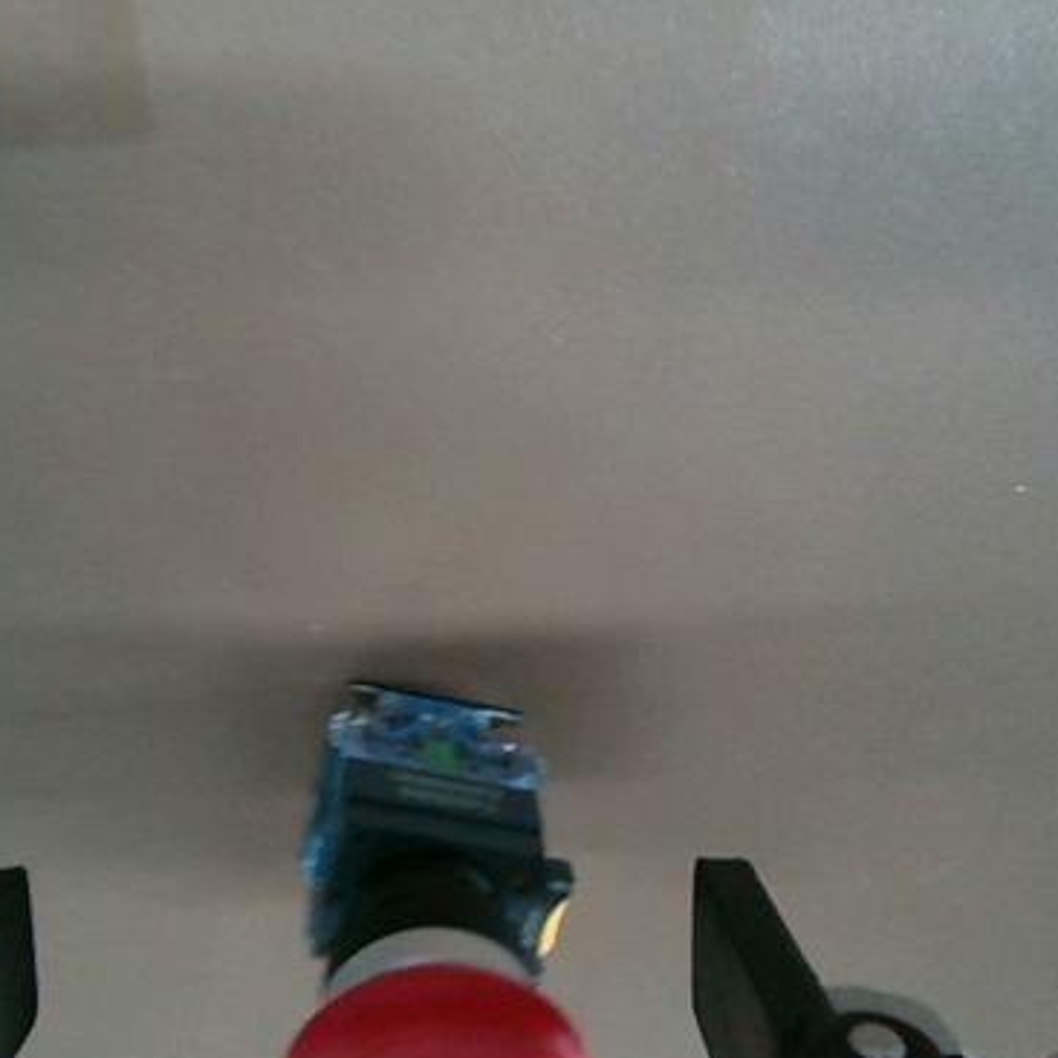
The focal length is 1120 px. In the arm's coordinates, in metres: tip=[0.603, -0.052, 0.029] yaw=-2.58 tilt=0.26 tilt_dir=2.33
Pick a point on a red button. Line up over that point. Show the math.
Red button: pixel (435, 1053)
Where the gripper would land: (369, 890)
Offset right in the picture ≈ 0.008 m
Offset up in the picture ≈ 0.008 m, ignoring height (the point only appears below the landing spot because of the viewpoint)
Picture right, in the arm's axes = (cos(yaw), sin(yaw)) = (cos(-2.58), sin(-2.58)) = (-0.846, -0.533)
Picture up, in the arm's axes = (-sin(yaw), cos(yaw)) = (0.533, -0.846)
Move = offset right · picture right + offset up · picture up = 0.008 · (-0.846, -0.533) + 0.008 · (0.533, -0.846) = (-0.003, -0.011) m
Target = tip + move = (0.603, -0.052) + (-0.003, -0.011) = (0.600, -0.063) m
Length of the move = √((-0.003)² + (-0.011)²) = 0.011 m
Lined up already (within 0.02 m)? 0.011 < 0.02, so yes
